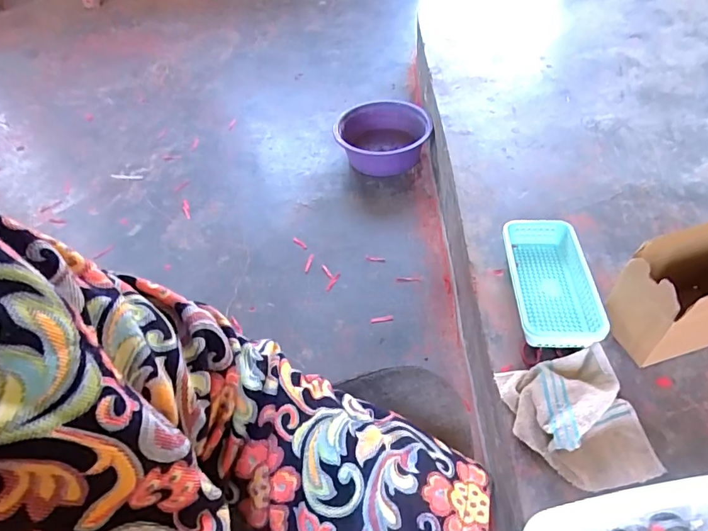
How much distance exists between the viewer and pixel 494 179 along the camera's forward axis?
1031mm

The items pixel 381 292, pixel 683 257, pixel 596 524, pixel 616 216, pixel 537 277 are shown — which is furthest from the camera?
pixel 381 292

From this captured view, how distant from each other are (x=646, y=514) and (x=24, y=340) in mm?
652

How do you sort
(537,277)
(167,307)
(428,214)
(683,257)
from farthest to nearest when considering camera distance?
(428,214)
(537,277)
(683,257)
(167,307)

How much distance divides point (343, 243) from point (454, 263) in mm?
298

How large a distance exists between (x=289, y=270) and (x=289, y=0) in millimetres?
2082

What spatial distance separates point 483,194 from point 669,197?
384 millimetres

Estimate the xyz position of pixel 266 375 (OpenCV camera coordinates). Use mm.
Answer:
(-63, 80, 328)

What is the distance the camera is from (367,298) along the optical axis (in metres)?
1.053

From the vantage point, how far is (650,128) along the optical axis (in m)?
1.063

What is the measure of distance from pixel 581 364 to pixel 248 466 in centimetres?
57.2

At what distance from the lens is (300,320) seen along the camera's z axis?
1.058m

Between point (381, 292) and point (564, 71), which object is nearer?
point (381, 292)

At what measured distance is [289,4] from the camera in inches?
100.91

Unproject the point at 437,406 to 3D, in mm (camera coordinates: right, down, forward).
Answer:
(71, 119, 373)

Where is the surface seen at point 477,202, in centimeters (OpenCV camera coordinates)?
(27.5, -13.8, 97.0)

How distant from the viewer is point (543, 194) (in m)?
0.956

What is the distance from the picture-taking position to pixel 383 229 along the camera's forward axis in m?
1.195

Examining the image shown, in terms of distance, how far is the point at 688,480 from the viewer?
0.515 meters

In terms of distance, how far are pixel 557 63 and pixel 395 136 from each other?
0.537 metres

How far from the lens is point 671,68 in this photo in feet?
4.094

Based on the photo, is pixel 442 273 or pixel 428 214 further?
pixel 428 214

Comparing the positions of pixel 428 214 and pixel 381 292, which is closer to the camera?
pixel 381 292
